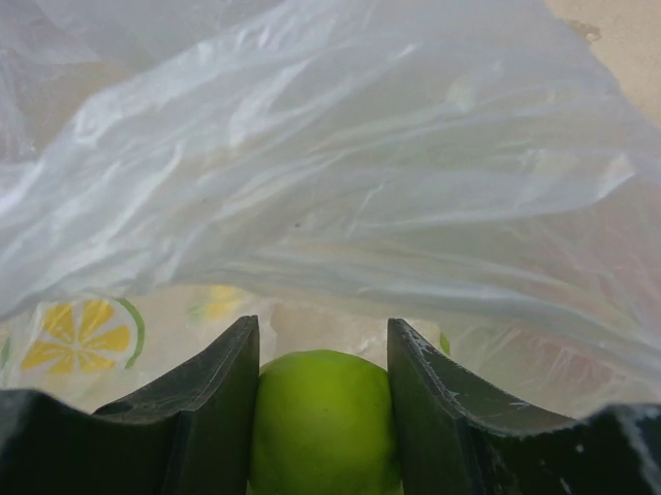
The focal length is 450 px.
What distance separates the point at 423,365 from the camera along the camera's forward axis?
0.098 m

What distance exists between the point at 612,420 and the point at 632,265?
0.252m

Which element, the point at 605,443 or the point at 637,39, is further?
the point at 637,39

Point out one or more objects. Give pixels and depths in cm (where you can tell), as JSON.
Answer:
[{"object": "bag", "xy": [320, 175]}, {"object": "green apple", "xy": [324, 423], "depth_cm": 11.1}]

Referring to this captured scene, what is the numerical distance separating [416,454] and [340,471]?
0.88 inches

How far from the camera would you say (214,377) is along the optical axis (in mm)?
90

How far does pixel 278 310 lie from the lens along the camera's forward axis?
0.298m

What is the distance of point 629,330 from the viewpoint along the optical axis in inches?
9.16

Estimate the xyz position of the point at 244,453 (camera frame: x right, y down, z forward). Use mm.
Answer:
(-21, 50, 108)

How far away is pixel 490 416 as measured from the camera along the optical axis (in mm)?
71

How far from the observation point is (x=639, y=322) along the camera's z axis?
23.4 cm

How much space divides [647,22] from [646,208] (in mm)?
129

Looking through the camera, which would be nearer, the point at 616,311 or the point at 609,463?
the point at 609,463

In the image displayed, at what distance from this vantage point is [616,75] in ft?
0.911

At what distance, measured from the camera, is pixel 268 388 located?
0.121m

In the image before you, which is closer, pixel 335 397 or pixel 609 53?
pixel 335 397

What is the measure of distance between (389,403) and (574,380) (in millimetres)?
166

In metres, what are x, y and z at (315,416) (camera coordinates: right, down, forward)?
(-0.004, 0.042, 0.112)
